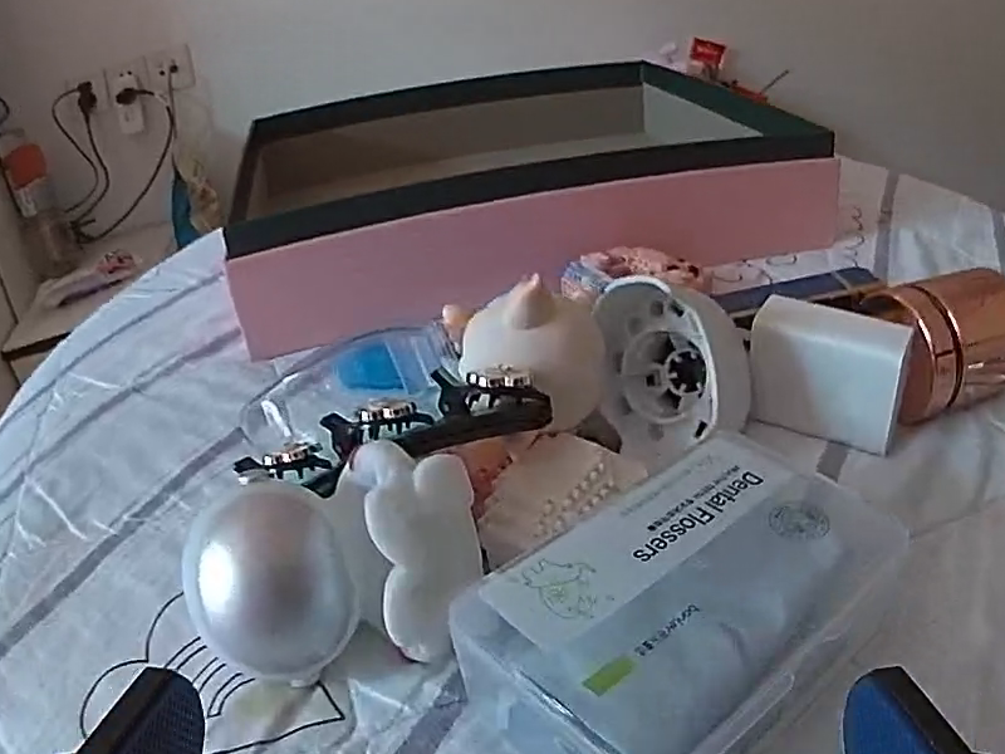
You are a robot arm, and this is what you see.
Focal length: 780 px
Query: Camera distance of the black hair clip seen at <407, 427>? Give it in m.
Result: 0.190 metres
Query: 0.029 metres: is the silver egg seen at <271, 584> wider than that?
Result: Yep
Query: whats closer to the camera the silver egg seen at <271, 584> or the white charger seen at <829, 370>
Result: The silver egg
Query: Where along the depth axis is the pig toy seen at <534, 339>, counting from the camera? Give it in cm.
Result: 20.2 centimetres
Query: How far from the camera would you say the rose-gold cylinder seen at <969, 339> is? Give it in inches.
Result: 8.6 inches
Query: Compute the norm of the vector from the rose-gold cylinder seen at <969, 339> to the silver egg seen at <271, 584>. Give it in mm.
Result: 217 millimetres
